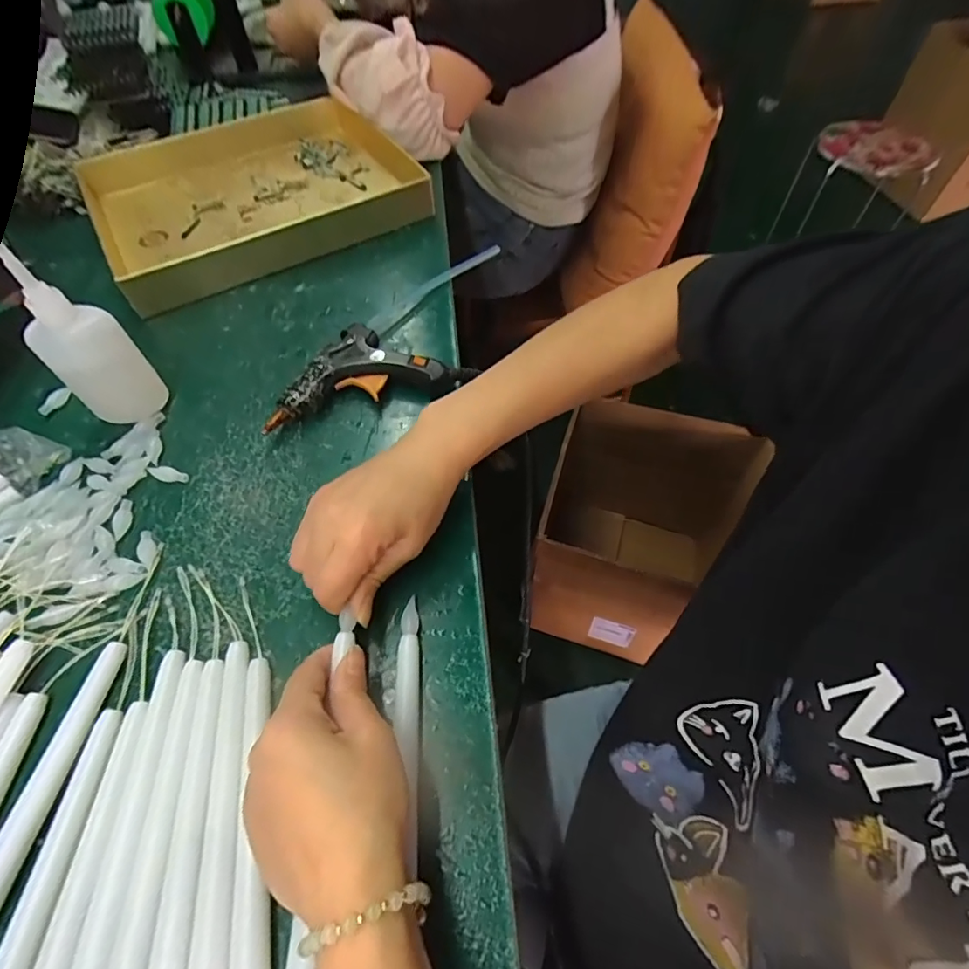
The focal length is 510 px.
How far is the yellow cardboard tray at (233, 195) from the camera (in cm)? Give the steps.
Edges: (113, 279), (426, 170)
Actual size ~ 34.6 cm
Size in the image = sqrt((426 - 113)**2 + (279 - 170)**2) = 331 px
Distance = focal length * actual size / size in the image = 510 * 34.6 / 331 = 53.3 cm
